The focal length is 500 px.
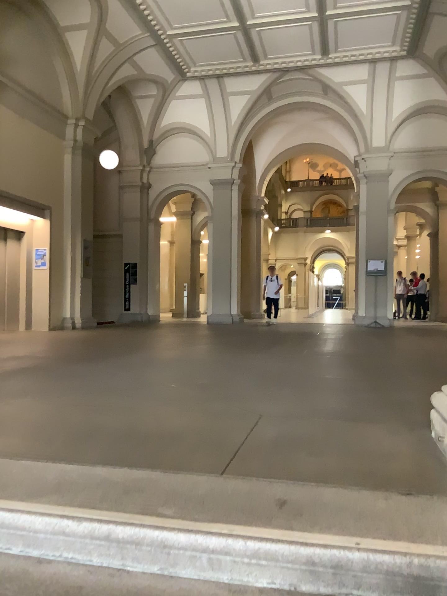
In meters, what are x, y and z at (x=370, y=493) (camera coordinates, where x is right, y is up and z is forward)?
(0.50, -0.68, 1.67)

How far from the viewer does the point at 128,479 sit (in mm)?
1776

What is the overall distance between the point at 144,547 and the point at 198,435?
898mm

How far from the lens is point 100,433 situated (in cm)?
238

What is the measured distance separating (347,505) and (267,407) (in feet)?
4.64

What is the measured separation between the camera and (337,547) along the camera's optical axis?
1.33m

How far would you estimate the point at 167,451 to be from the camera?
2096mm

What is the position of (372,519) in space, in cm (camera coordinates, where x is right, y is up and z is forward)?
(45, -68, 149)

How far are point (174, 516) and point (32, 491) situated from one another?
517 millimetres

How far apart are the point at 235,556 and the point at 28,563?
2.05 feet

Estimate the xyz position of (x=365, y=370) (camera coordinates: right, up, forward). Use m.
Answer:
(1.28, -0.70, 4.45)

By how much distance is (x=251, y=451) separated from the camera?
2.12 metres

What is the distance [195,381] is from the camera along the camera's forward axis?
3.92 m

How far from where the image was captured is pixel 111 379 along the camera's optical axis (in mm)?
4016

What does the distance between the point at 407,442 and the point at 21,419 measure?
6.44 ft

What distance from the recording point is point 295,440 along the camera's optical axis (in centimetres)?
231

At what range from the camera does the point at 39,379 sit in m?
4.01
